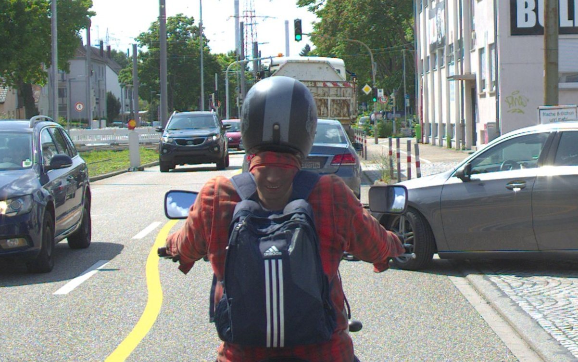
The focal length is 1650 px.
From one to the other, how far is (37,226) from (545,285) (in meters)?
4.92

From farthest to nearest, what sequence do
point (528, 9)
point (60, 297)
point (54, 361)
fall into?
1. point (528, 9)
2. point (60, 297)
3. point (54, 361)

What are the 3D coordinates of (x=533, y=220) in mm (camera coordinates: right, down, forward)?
(2248, 365, 15123)

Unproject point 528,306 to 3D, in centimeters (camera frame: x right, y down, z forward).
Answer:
(187, 97, 1286)

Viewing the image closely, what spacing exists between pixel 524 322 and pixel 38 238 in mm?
5685

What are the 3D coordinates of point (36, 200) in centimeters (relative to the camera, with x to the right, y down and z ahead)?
(-242, 18, 1591)

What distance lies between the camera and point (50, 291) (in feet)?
47.2

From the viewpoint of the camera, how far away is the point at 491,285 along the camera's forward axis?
48.6 ft

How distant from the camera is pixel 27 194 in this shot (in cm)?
1594

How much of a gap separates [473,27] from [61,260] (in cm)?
4844

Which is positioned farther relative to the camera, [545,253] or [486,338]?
[545,253]

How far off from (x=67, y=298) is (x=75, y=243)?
2973 mm

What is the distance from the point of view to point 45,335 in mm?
11618

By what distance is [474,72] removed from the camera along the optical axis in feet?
207

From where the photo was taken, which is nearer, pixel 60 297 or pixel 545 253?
pixel 60 297

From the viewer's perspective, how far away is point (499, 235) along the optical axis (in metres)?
15.4

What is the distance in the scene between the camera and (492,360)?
10.6m

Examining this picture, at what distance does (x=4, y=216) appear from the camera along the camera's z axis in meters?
15.8

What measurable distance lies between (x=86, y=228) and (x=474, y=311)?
583 cm

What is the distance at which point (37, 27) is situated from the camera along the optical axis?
74.8 metres

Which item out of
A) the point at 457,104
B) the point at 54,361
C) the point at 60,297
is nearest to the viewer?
the point at 54,361

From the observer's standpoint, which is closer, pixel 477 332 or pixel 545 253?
pixel 477 332

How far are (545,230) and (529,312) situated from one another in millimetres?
2318
